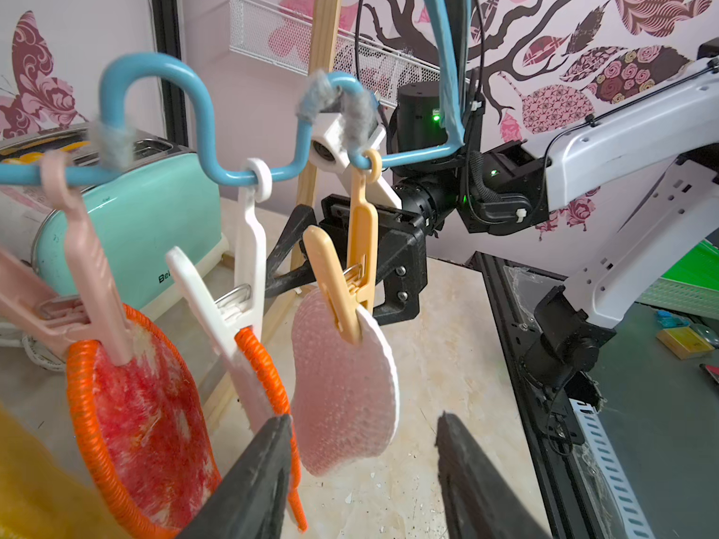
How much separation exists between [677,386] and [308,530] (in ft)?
2.301

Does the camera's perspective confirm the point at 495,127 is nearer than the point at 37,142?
No

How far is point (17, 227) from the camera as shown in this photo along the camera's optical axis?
11.87 inches

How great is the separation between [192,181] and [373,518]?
1.460 feet

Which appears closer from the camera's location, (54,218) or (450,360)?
(54,218)

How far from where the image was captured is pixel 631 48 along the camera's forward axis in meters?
0.525

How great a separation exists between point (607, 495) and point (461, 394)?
0.659ft

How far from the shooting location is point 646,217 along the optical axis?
36.6cm

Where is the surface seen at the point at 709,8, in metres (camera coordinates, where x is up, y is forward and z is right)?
(0.387, 0.483, 0.555)

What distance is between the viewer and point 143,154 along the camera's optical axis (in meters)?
0.403

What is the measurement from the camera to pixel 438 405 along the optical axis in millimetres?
459

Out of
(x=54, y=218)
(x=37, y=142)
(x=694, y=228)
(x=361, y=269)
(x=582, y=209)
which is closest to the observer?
(x=361, y=269)

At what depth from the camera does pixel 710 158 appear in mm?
315

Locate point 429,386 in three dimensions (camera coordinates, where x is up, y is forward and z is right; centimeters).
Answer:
(-16.2, 47.9, 10.4)

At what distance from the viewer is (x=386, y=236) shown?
9.01 inches

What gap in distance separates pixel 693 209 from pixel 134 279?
630 mm

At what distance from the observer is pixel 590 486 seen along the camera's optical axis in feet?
1.385

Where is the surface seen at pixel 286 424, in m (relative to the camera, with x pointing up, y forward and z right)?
(-0.042, 0.094, -0.021)

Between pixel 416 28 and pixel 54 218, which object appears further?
pixel 416 28

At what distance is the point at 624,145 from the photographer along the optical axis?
277 millimetres

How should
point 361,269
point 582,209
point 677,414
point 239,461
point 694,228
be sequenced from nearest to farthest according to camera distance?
point 239,461 → point 361,269 → point 694,228 → point 677,414 → point 582,209

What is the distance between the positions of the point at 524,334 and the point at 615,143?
1.316ft

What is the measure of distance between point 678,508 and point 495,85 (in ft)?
2.156
